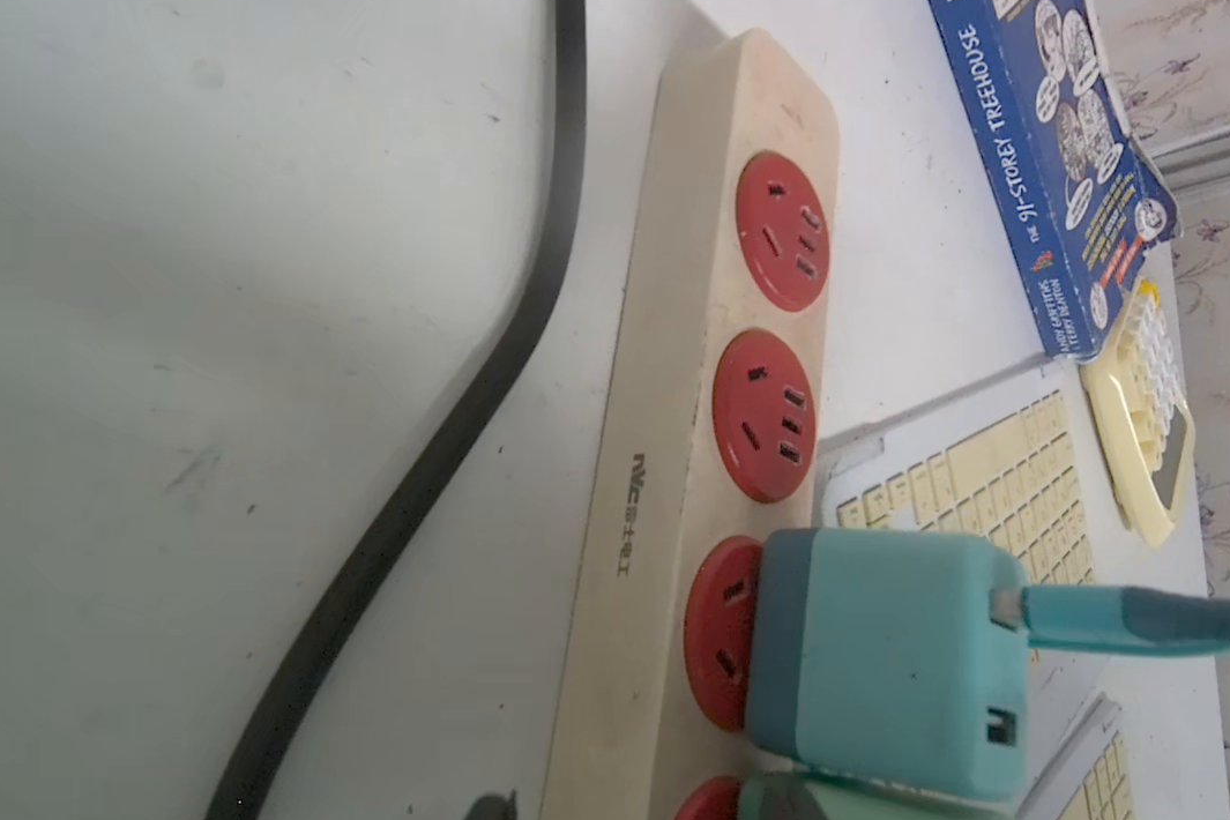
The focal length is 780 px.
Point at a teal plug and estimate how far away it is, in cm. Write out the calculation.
Location: (888, 675)
Edge pixels: (751, 653), (1026, 671)
Size in the image = √((1026 - 751)² + (671 - 653)²) = 276 px
Actual size ≈ 5.0 cm
Distance from the camera = focal length · actual size / size in the image = 780 · 5.0 / 276 = 14.1 cm
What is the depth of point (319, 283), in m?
0.14
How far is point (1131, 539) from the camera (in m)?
0.48
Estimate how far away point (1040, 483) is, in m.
0.37
